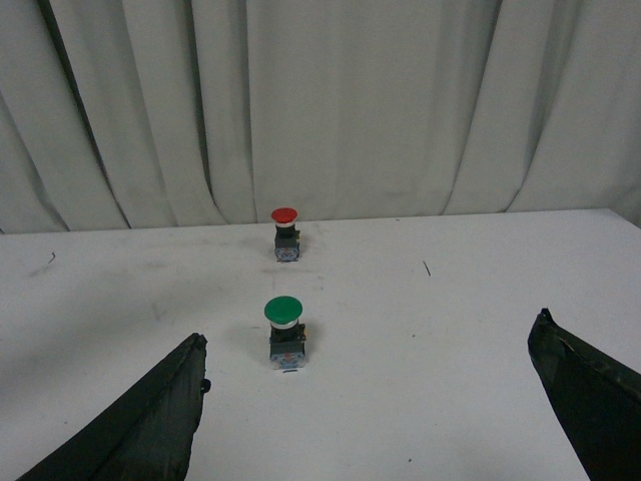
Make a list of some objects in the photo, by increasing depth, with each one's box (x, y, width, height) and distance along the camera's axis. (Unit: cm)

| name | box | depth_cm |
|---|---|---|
| green push button | [264, 296, 38, 33] | 38.8 |
| gray curtain | [0, 0, 641, 233] | 57.4 |
| red push button | [271, 207, 26, 17] | 57.6 |

